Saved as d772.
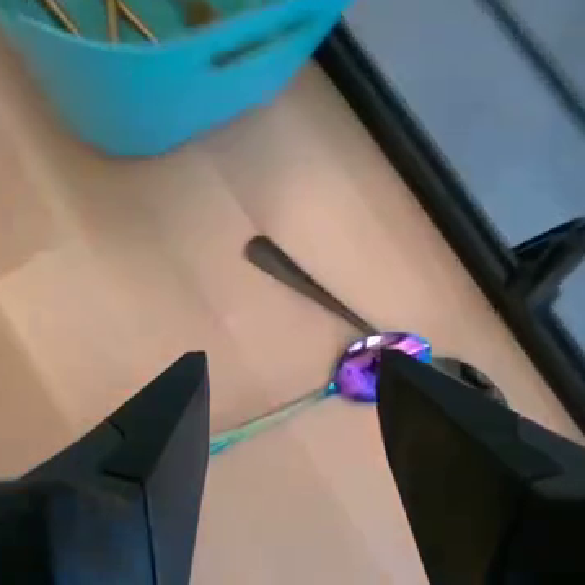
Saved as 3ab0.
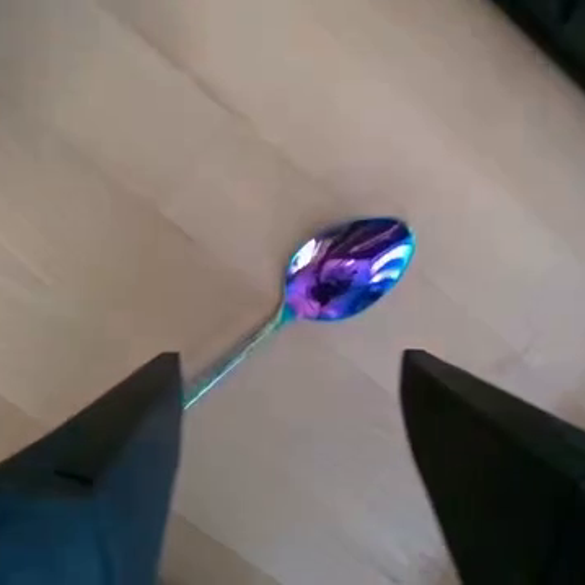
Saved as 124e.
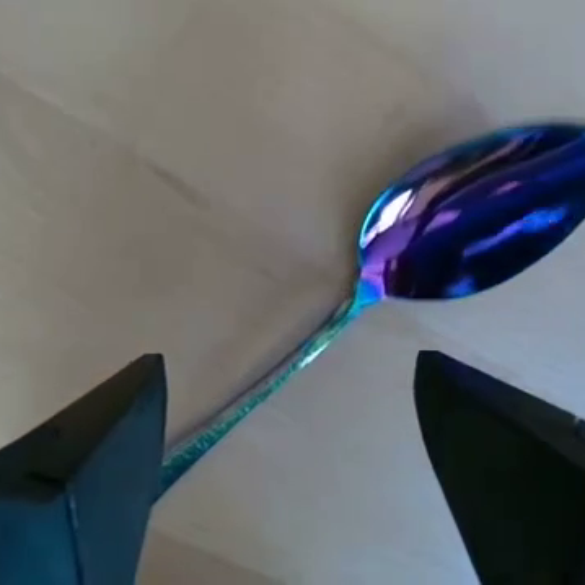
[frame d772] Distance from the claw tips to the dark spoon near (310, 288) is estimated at 8 inches.
